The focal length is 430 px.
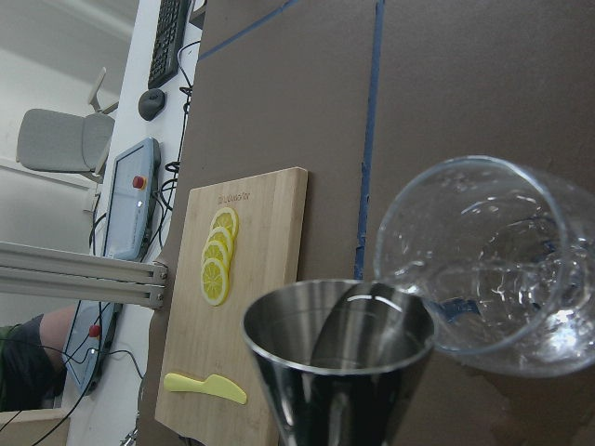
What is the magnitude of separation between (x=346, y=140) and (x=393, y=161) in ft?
0.230

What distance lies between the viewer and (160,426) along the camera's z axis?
0.609 meters

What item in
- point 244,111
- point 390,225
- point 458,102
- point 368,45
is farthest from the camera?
point 244,111

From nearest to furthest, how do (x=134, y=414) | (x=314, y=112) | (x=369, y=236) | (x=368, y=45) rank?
1. (x=369, y=236)
2. (x=368, y=45)
3. (x=314, y=112)
4. (x=134, y=414)

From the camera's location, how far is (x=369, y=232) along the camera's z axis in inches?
16.16

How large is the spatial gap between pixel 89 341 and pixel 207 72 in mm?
718

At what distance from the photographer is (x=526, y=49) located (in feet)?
1.100

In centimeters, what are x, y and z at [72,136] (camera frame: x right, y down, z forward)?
(-104.0, -41.2, 198.8)

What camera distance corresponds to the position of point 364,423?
0.177m

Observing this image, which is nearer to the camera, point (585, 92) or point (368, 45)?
point (585, 92)

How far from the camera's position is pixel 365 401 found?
17.3 centimetres

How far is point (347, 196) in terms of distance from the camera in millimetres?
440

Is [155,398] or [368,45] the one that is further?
[155,398]

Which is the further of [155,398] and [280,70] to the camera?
[155,398]

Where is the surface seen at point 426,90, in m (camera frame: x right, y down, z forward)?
(0.118, -0.124, 0.396)

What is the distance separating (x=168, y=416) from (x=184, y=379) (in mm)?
65

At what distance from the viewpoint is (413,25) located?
423 mm

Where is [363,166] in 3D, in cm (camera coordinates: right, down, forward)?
(6.5, -5.9, 43.4)

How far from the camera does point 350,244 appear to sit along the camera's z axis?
1.391ft

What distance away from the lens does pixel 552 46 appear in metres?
0.321

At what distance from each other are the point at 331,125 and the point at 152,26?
1084 millimetres

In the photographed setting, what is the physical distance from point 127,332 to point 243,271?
1.940 feet

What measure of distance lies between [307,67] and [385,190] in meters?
0.217
